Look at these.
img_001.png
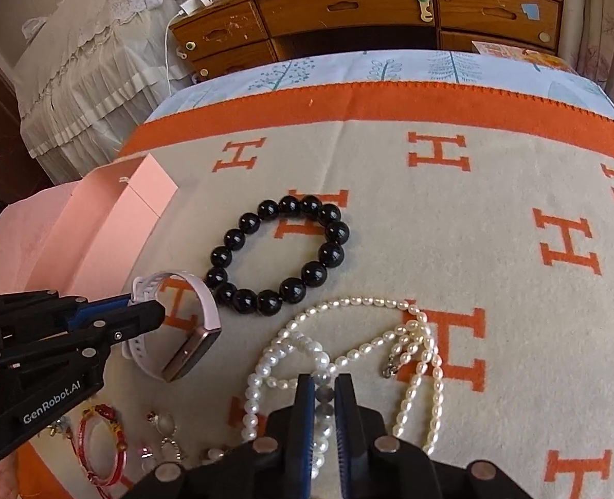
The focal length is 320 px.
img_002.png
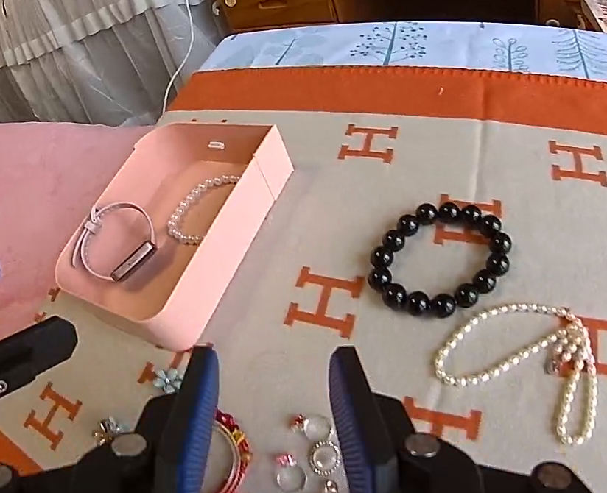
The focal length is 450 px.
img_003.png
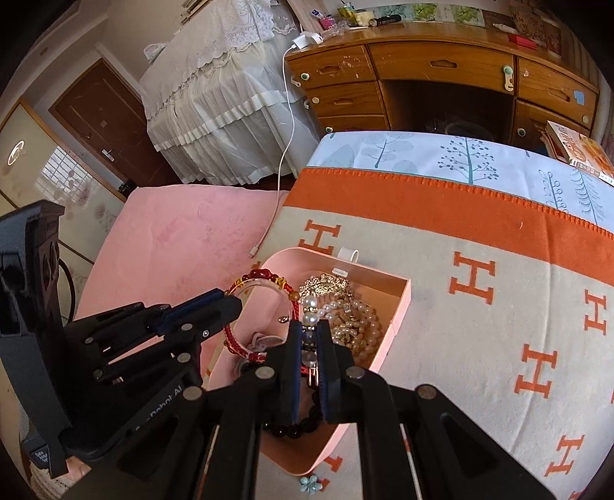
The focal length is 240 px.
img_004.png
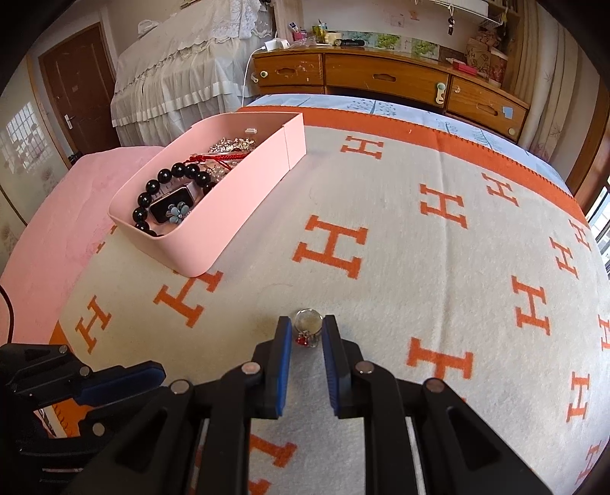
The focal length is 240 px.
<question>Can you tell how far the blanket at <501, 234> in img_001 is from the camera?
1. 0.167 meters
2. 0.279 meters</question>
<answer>1</answer>
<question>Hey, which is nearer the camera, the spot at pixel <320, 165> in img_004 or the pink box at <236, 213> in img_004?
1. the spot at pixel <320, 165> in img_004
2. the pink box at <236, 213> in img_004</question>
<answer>2</answer>
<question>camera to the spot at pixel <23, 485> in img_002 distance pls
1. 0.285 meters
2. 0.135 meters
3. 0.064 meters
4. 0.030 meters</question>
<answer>3</answer>
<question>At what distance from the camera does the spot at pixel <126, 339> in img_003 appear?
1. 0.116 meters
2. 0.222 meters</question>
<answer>1</answer>
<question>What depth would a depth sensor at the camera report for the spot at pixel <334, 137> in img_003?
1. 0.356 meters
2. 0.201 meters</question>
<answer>1</answer>
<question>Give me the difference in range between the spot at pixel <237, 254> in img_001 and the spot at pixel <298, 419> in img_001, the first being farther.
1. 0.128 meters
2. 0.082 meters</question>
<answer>1</answer>
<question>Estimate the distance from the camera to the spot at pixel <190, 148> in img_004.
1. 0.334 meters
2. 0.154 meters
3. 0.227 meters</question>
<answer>3</answer>
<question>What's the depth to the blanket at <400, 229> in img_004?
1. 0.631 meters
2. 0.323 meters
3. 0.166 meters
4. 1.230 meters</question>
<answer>3</answer>
